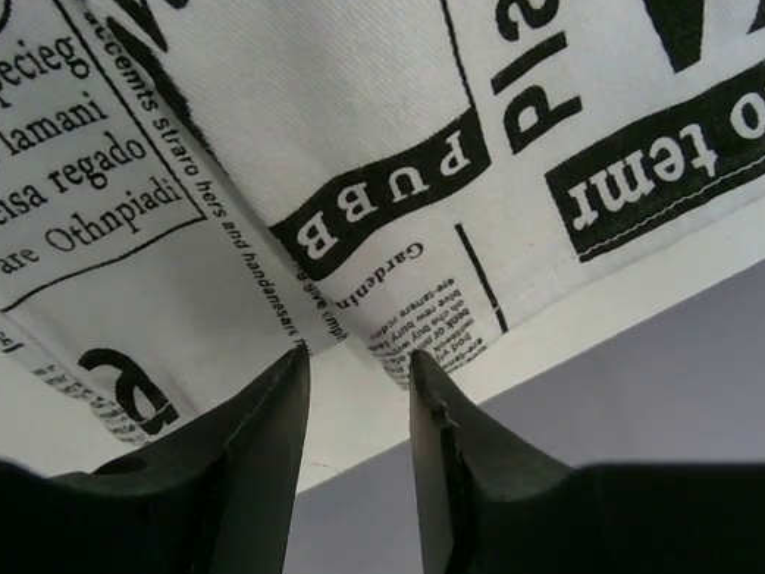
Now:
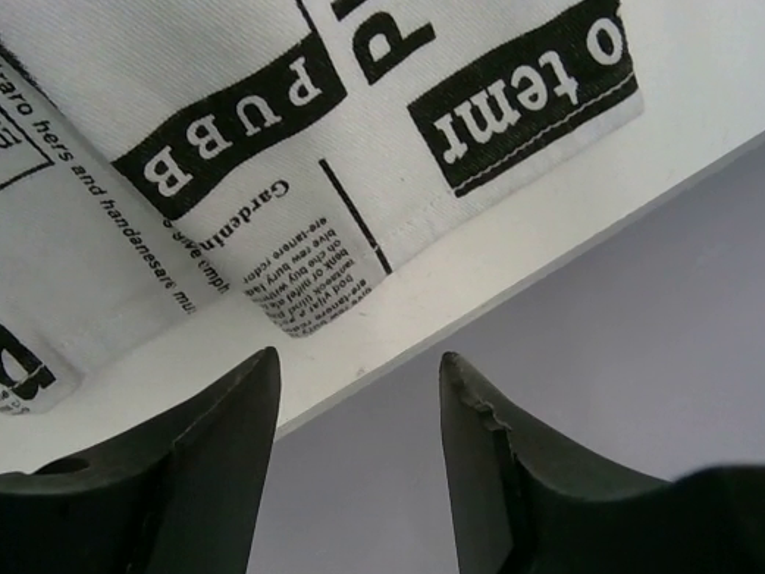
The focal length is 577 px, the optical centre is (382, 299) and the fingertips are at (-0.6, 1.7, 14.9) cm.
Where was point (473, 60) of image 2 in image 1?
[615, 131]
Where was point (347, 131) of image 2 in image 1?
[485, 197]
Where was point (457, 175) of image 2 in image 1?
[584, 241]
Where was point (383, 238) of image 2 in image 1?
[505, 299]
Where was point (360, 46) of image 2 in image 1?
[510, 118]
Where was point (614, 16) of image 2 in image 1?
[763, 91]
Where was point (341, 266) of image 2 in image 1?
[461, 324]
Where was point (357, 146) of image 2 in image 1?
[493, 211]
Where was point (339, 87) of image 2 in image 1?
[485, 157]
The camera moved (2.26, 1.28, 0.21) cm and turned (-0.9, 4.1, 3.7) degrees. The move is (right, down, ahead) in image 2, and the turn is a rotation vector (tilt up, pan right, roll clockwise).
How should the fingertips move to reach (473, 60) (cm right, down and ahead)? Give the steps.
Same point in image 1: (615, 131)
Lens distortion: small
Corrected for the turn = (615, 131) rotated by (0.9, -4.1, -3.7) degrees = (558, 112)
Shift in x = 558 − 473 = 85 px
Pixels from centre = 558 − 382 = 176 px
Depth = (focal length × move right − pixels from centre × move ahead) ÷ shift = (577 × 2.26 − 176 × 0.21) ÷ 85 = (1304.02 − 36.96) ÷ 85 = 1267.06 ÷ 85 = 14.9 cm
Right of the camera = (x − centre x) × depth ÷ focal length = (473 − 382) × 14.9 ÷ 577 = 2.3 cm
Down from the camera = (y − centre y) × depth ÷ focal length = (60 − 299) × 14.9 ÷ 577 = -6.2 cm
Offset = (right, down, depth) − fingertips = (2.3, -6.2, 14.9) − (-0.6, 1.7, 14.9) = (2.9, -7.9, 0.0) cm
Is that point where the fingertips would close? no
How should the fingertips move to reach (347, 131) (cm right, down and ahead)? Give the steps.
Same point in image 1: (485, 197)
Lens distortion: small
Corrected for the turn = (485, 197) rotated by (0.9, -4.1, -3.7) degrees = (436, 184)
Shift in x = 436 − 347 = 89 px
Pixels from centre = 436 − 382 = 54 px
Depth = (focal length × move right − pixels from centre × move ahead) ÷ shift = (577 × 2.26 − 54 × 0.21) ÷ 89 = (1304.02 − 11.34) ÷ 89 = 1292.68 ÷ 89 = 14.5 cm
Right of the camera = (x − centre x) × depth ÷ focal length = (347 − 382) × 14.5 ÷ 577 = -0.9 cm
Down from the camera = (y − centre y) × depth ÷ focal length = (131 − 299) × 14.5 ÷ 577 = -4.2 cm
Offset = (right, down, depth) − fingertips = (-0.9, -4.2, 14.5) − (-0.6, 1.7, 14.9) = (-0.3, -5.9, -0.4) cm
Is that point where the fingertips would close? no
